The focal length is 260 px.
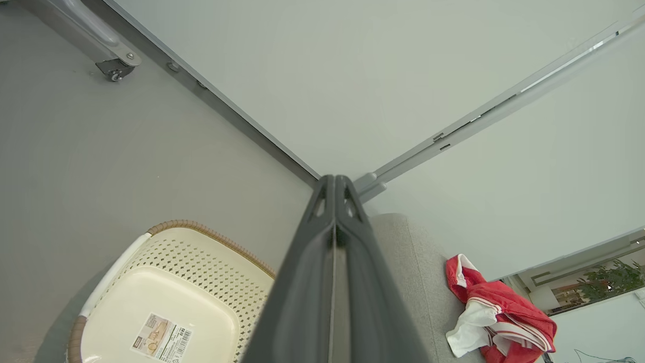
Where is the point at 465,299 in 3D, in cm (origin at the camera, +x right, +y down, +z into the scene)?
(31.3, 25.7, 56.7)

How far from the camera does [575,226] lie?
107.1 cm

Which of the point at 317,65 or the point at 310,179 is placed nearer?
the point at 317,65

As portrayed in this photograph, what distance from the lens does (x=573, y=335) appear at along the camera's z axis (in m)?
3.026

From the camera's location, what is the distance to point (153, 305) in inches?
17.87

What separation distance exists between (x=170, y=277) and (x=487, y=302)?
59.7 centimetres

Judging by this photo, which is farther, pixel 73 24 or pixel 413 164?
pixel 413 164

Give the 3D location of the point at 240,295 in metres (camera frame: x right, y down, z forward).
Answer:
(-0.162, 0.226, 0.525)

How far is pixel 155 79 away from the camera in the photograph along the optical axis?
691 millimetres

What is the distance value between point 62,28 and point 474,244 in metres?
1.567

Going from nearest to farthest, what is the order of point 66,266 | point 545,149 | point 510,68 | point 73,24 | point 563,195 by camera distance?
1. point 66,266
2. point 73,24
3. point 510,68
4. point 545,149
5. point 563,195

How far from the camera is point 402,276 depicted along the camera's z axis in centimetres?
55.8

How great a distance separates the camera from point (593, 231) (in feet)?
3.552

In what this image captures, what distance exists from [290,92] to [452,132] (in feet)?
1.687

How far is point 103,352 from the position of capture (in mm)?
379

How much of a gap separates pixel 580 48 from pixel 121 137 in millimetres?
1131

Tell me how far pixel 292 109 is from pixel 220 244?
0.466 meters

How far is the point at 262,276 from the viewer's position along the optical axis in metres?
0.495

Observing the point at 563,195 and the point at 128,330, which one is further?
the point at 563,195

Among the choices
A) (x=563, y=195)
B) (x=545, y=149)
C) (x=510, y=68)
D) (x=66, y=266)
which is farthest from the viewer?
(x=563, y=195)

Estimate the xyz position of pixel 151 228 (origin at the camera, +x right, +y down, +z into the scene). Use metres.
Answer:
(-0.238, 0.066, 0.365)

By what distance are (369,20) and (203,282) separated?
2.243 feet

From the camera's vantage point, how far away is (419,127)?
2.620ft
